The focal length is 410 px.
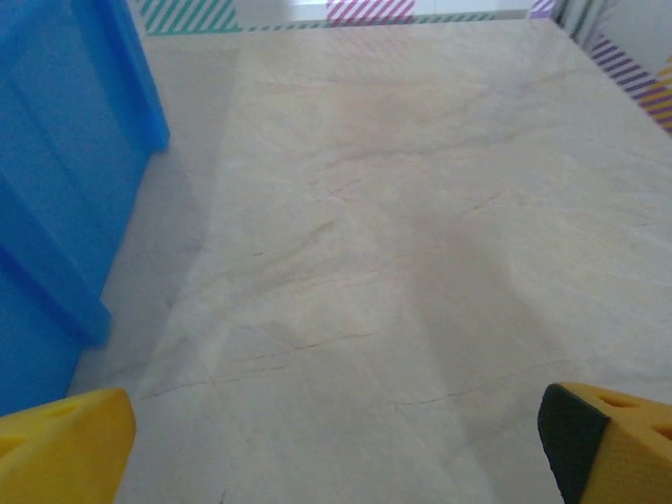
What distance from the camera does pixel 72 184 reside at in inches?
6.56

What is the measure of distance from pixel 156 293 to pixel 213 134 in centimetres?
12.8

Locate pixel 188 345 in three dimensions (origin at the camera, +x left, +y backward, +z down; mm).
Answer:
(63, -182, 41)

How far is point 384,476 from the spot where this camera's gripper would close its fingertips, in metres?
0.076

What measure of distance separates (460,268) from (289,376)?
0.101m

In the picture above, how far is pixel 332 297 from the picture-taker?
0.651 ft

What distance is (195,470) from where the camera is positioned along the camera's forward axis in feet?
0.494

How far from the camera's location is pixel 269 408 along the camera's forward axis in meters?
0.165

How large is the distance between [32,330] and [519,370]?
0.619ft

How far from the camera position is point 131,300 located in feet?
0.644

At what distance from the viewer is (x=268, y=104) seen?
30.3cm

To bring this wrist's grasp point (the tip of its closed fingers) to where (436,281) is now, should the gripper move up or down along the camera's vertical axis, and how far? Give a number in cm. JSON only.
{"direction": "up", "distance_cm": 2.1}

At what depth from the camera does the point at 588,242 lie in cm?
22.0

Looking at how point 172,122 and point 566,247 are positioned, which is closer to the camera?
point 566,247

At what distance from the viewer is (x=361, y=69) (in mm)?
336

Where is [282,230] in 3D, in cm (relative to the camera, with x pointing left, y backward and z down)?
(2.6, -22.5, -1.2)

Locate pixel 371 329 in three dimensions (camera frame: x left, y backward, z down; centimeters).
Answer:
(-1.8, -18.8, 3.4)

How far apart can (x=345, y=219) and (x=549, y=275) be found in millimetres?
109

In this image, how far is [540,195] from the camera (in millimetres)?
243

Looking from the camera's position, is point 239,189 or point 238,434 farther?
point 239,189

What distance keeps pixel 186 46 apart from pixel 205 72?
0.051m

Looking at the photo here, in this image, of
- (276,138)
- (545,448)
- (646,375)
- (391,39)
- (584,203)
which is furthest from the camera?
(391,39)

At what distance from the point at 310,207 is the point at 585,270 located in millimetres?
148

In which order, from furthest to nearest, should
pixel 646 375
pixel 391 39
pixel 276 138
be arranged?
pixel 391 39 → pixel 276 138 → pixel 646 375

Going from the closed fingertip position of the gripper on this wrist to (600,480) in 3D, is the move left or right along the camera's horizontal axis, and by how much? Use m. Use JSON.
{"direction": "right", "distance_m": 0.047}

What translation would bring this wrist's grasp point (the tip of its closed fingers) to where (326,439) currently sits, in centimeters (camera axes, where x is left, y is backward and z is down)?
(0.3, -6.5, 3.6)

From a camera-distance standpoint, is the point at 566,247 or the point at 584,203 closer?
the point at 566,247
